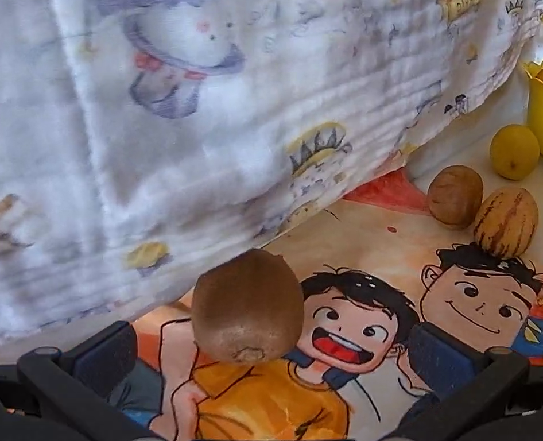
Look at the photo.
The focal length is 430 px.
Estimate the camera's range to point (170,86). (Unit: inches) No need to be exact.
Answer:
Around 5 inches.
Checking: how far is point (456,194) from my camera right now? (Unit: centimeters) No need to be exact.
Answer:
Around 29 centimeters.
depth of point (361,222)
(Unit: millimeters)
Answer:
Around 303 millimeters.
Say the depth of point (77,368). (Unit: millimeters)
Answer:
Around 93 millimeters.
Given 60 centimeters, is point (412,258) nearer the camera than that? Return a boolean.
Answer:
True
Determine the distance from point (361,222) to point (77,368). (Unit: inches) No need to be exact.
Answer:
Around 9 inches.
